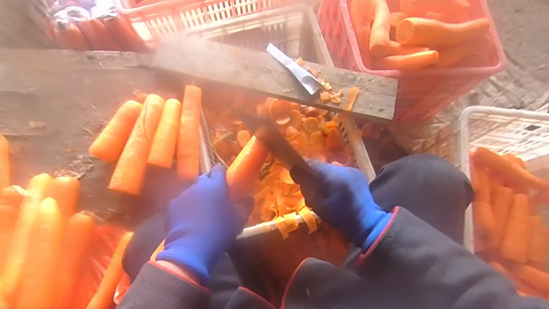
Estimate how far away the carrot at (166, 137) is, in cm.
56.8
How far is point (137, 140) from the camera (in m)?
0.533
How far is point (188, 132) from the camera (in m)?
0.559
